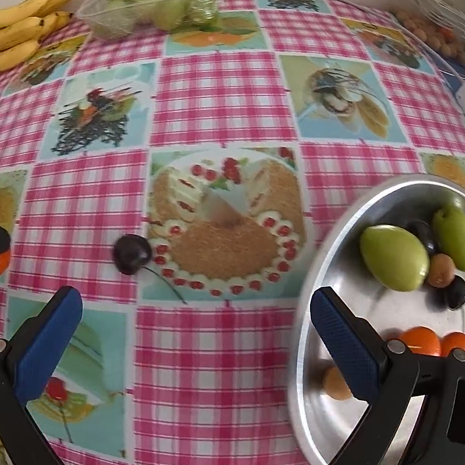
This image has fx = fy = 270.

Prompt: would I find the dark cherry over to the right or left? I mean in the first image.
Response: Left.

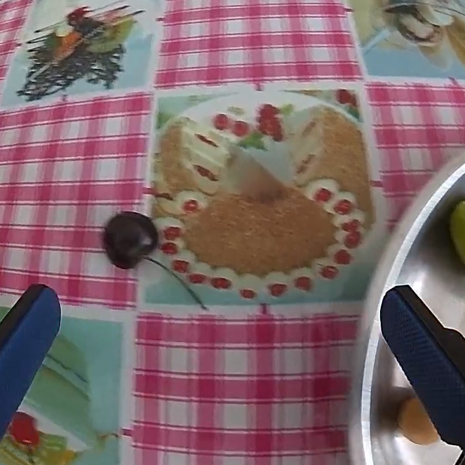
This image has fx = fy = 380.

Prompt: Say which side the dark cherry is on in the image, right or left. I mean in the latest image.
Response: Left.

